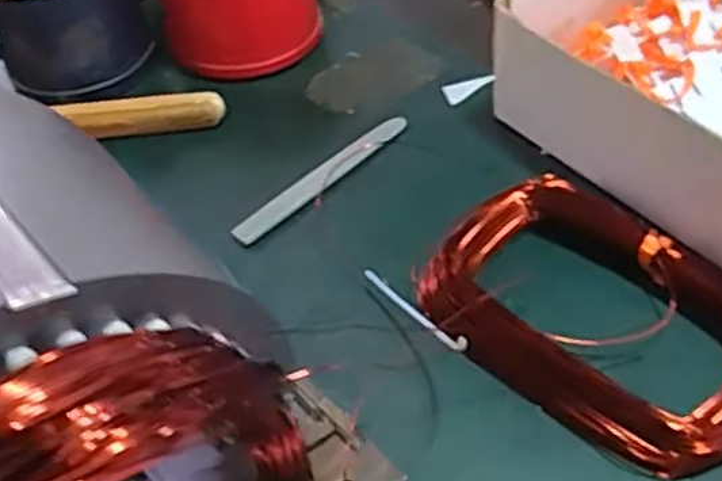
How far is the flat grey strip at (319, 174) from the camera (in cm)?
46.8
